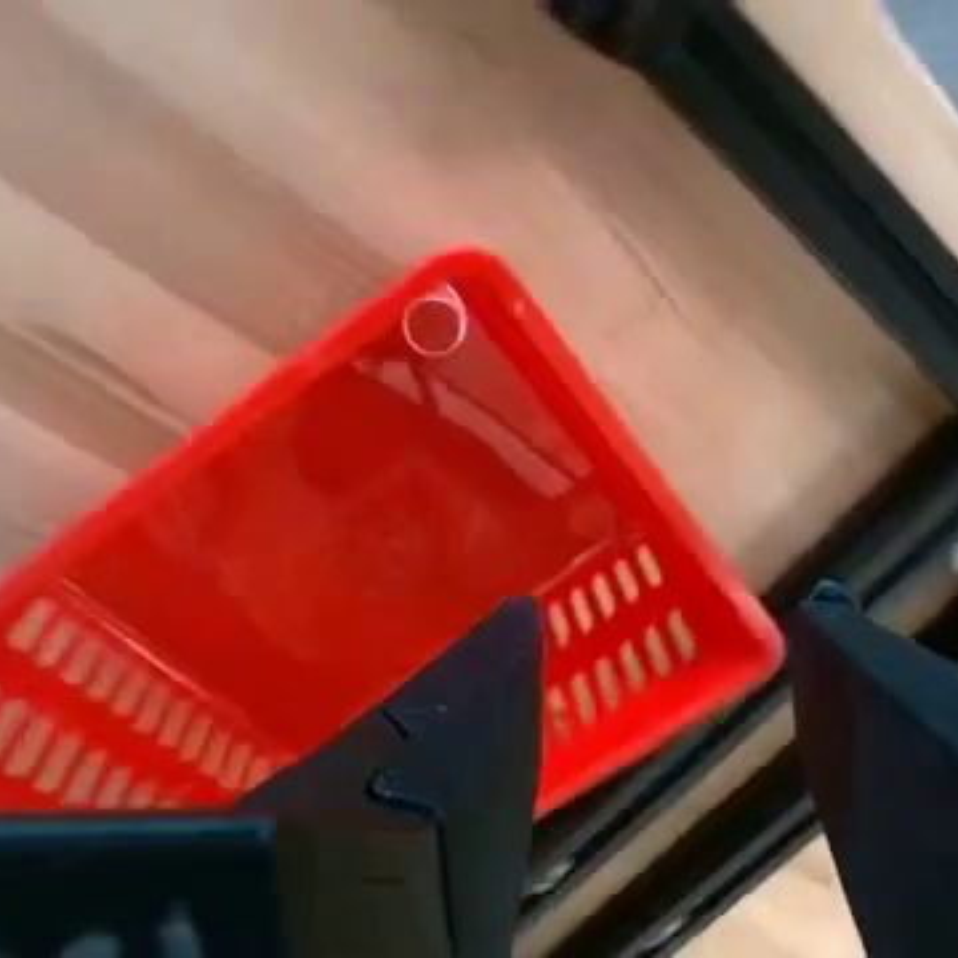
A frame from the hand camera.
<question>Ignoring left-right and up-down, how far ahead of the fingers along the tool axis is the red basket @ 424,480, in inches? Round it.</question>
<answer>4 in</answer>
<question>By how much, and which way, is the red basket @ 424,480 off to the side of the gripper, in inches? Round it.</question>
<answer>Left: 2 in</answer>
